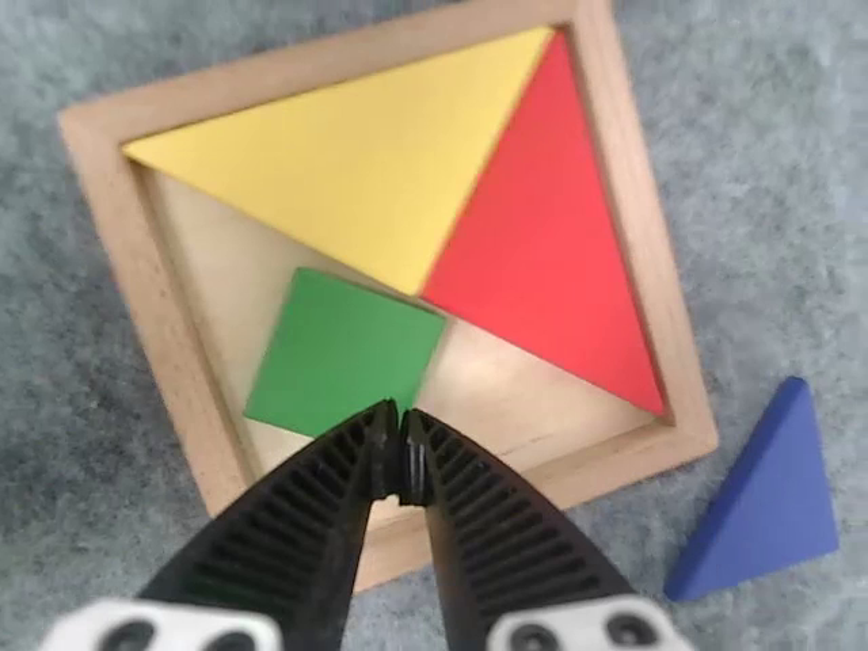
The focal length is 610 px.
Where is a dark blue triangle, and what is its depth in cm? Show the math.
Location: (760, 502)
Edges: (723, 481), (835, 549)
Span in pixels = sqrt((835 - 723)^2 + (549 - 481)^2) = 131 px
True span ≈ 3.5 cm
Distance = focal length * true span / span in pixels = 610 * 3.5 / 131 = 16.3 cm
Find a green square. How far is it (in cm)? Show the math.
Location: (346, 353)
Edges: (272, 340), (416, 391)
Span in pixels = sqrt((416 - 272)^2 + (391 - 340)^2) = 153 px
True span ≈ 3.4 cm
Distance = focal length * true span / span in pixels = 610 * 3.4 / 153 = 13.6 cm
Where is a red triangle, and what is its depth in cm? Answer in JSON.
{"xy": [543, 257], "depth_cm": 14.5}
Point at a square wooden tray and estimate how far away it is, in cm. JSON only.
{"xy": [102, 175], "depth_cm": 12.7}
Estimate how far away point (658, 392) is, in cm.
15.6
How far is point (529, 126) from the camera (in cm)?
14.1
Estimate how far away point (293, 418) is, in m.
0.14
